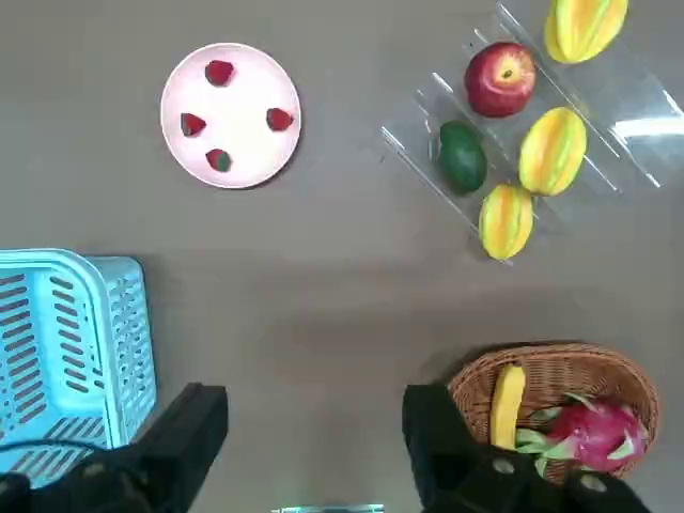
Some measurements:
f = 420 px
If the green fruit @ [462, 155] were nudged toward the picture's centre line, which way would it travel, right or left?
left
Where would you grab the green fruit @ [462, 155], its right or left side, to pull it out toward the nearest side edge of the image?
right
